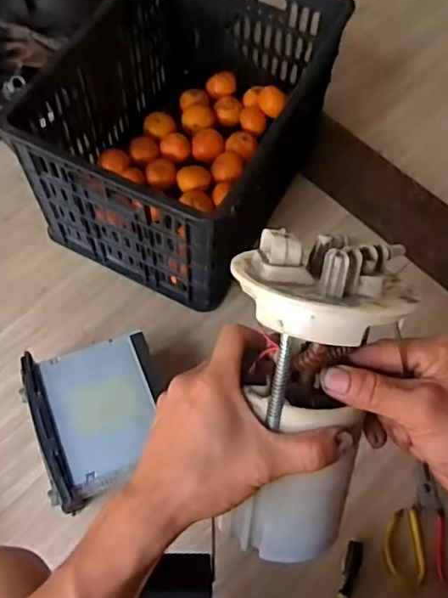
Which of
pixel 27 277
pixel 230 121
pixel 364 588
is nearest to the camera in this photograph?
pixel 364 588

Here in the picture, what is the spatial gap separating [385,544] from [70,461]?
44.8cm

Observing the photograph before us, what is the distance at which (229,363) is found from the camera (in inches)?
14.57

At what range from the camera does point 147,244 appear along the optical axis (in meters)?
0.846

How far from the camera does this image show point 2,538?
76.7 centimetres

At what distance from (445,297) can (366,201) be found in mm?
230

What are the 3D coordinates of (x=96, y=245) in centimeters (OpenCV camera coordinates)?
(-21.2, -8.8, 95.0)

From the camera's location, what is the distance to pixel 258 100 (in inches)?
41.43

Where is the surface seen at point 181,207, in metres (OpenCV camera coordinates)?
(-0.054, -0.114, 0.719)

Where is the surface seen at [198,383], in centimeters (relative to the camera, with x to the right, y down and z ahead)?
(-1.6, 5.4, 36.7)

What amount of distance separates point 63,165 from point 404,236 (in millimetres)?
605

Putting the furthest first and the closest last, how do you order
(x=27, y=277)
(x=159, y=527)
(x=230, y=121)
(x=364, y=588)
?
1. (x=230, y=121)
2. (x=27, y=277)
3. (x=364, y=588)
4. (x=159, y=527)

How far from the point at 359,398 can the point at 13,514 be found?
0.618 m

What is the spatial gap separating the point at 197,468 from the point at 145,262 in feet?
1.924

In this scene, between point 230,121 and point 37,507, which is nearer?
point 37,507

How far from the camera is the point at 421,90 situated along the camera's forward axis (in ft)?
4.016

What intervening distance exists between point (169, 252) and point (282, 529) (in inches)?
20.38

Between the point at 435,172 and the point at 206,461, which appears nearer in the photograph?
the point at 206,461

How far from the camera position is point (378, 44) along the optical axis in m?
1.265

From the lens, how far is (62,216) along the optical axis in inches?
36.10

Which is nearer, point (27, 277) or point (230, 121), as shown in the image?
point (27, 277)

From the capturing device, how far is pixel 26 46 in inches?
36.76

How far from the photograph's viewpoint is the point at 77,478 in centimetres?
71.3
